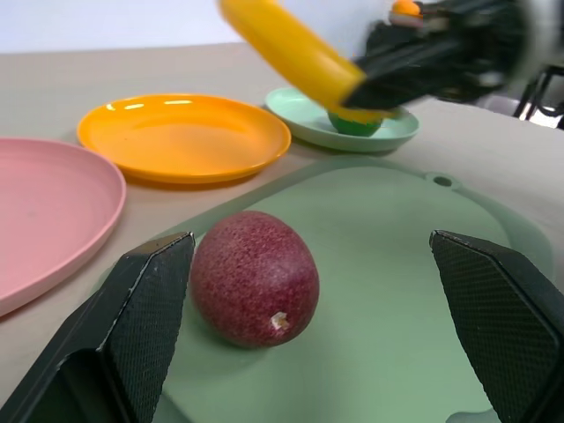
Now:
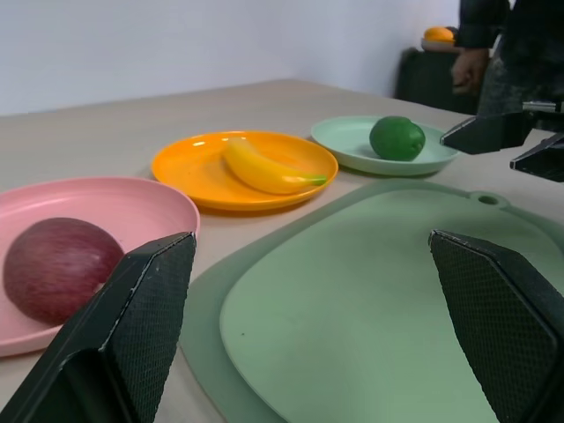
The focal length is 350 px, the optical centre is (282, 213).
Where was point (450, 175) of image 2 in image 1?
[406, 153]
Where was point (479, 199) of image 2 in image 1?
[434, 180]
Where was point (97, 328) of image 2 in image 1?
on the gripper
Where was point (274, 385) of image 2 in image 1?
[195, 389]
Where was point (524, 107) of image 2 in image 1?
[485, 83]
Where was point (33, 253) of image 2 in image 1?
out of view
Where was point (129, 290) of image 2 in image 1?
on the gripper
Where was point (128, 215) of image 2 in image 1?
[44, 184]
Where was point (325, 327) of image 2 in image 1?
hidden
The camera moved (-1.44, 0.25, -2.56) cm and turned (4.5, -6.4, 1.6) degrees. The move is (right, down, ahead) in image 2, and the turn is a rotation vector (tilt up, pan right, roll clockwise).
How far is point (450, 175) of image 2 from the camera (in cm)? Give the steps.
Same point in image 1: (406, 153)
Lens distortion: small
Corrected for the turn = (406, 153) rotated by (-4.5, 6.4, -1.6) degrees = (449, 175)
Parallax in x = 449 - 450 = -1 px, too small to triangulate
Estimated depth: about 41.2 cm
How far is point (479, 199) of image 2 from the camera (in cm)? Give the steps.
Same point in image 1: (434, 180)
Lens distortion: small
Corrected for the turn = (434, 180) rotated by (-4.5, 6.4, -1.6) degrees = (481, 202)
Parallax in y = 202 - 199 = 3 px, too small to triangulate
Estimated depth: about 35.9 cm
